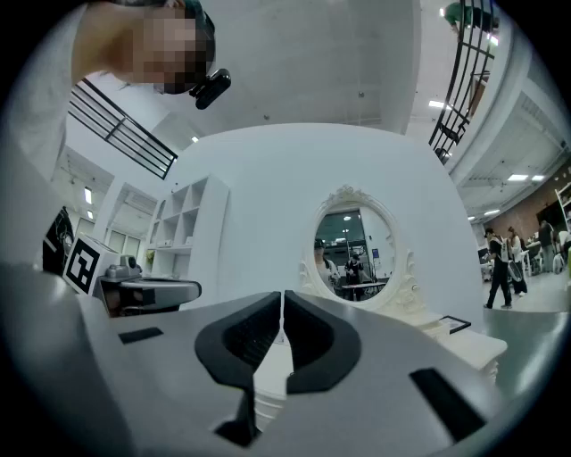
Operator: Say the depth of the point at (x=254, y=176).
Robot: 1.145 m
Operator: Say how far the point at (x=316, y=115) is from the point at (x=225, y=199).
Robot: 3.767 m
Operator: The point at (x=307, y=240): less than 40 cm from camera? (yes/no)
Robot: no
